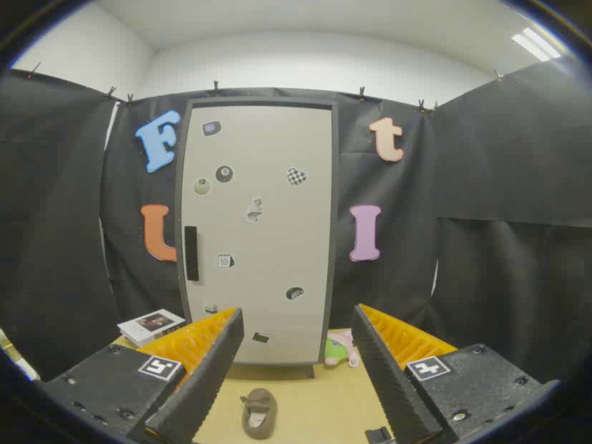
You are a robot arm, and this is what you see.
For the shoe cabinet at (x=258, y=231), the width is 40 centimetres.
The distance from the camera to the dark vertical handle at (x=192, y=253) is 53 centimetres.
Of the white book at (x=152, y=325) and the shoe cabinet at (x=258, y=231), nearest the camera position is the shoe cabinet.
